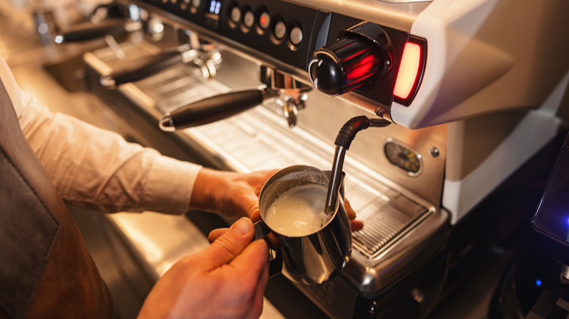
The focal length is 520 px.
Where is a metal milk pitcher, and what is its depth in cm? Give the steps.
Location: (315, 244)
Edge pixels: (286, 168), (324, 280)
Apparent span = √((324 - 286)² + (280 - 168)²) = 118 px
True span ≈ 10.3 cm
Distance = focal length × true span / apparent span = 520 × 10.3 / 118 = 45.4 cm
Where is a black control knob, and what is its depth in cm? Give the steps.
Location: (351, 60)
Edge pixels: (313, 83), (388, 38)
Apparent span = √((388 - 313)² + (83 - 38)²) = 87 px
True span ≈ 7.3 cm
Distance = focal length × true span / apparent span = 520 × 7.3 / 87 = 43.6 cm
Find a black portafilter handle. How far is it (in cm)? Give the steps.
Location: (214, 108)
Edge pixels: (159, 124), (276, 91)
Apparent span = √((276 - 159)² + (124 - 91)²) = 122 px
True span ≈ 14.2 cm
Distance = focal length × true span / apparent span = 520 × 14.2 / 122 = 60.5 cm
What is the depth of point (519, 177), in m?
0.634
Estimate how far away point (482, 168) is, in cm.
57.6
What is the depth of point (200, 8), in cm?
66.9
